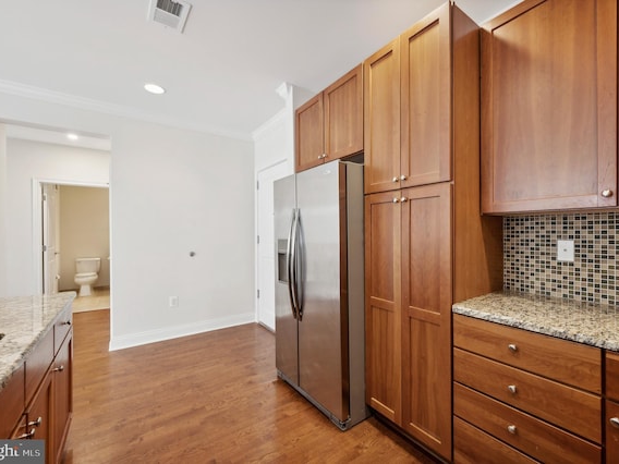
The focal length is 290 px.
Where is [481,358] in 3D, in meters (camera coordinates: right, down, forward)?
(0.80, 0.59, 1.34)

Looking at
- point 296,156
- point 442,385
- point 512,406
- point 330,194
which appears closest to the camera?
point 512,406

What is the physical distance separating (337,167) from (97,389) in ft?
8.56

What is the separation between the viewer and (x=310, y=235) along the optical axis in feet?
6.80

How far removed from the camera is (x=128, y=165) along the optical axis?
3.36 meters

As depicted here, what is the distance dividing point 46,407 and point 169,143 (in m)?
3.02

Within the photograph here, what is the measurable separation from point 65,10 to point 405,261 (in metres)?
2.60

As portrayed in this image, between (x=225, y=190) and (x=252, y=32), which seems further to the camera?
(x=225, y=190)

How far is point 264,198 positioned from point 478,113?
112 inches

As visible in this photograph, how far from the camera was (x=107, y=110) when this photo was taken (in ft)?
10.6

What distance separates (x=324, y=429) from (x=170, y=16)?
2.83m

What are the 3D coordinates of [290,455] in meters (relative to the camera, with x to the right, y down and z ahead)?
(-0.11, 1.27, 1.66)

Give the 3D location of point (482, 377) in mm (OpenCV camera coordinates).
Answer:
(806, 679, 1337)

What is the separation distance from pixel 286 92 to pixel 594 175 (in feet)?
7.97

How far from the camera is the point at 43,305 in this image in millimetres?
1524

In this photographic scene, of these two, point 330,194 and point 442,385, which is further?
point 330,194

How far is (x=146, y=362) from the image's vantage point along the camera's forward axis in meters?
2.93

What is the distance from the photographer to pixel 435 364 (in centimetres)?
153

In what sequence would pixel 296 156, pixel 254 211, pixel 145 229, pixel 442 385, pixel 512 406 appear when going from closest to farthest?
pixel 512 406 < pixel 442 385 < pixel 296 156 < pixel 145 229 < pixel 254 211

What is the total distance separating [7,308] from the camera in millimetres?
1464

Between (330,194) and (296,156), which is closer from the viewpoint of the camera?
(330,194)

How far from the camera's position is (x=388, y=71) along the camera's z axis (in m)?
1.78

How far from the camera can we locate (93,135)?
10.6 feet
